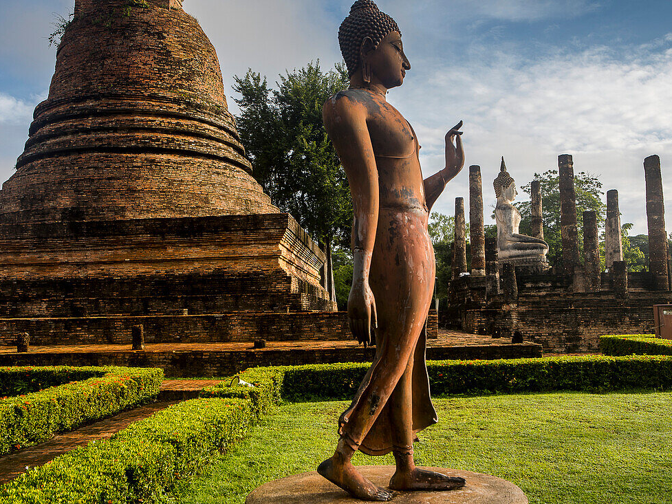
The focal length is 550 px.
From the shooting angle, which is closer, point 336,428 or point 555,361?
point 336,428

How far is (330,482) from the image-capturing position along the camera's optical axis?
9.90 ft

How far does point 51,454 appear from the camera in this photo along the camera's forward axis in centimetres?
581

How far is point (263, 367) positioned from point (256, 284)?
5.01 metres

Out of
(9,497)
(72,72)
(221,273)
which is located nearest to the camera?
(9,497)

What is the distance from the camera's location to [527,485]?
3867mm

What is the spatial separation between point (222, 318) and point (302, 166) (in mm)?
12487

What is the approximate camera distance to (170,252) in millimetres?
14515

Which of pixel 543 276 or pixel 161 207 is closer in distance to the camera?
pixel 161 207

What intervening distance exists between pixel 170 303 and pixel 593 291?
1499cm

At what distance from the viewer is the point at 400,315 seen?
2.94 meters

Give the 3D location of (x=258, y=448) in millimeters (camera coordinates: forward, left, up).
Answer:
(5207, 728, -1859)

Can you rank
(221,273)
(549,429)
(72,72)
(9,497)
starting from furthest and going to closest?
(72,72) > (221,273) > (549,429) > (9,497)

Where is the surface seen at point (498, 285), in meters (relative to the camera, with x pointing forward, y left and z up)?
(20.99, -6.17, -1.25)

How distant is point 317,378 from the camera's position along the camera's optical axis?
838 centimetres

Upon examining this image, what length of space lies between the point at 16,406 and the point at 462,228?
25.9m

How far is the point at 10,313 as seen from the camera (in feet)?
46.5

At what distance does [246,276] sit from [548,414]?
886cm

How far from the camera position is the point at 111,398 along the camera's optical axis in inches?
292

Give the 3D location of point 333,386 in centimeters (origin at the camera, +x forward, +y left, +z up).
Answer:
(837, 4, -205)

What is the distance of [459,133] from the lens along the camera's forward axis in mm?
3700

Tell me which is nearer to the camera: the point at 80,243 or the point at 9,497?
the point at 9,497

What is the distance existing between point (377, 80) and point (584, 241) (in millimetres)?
22714
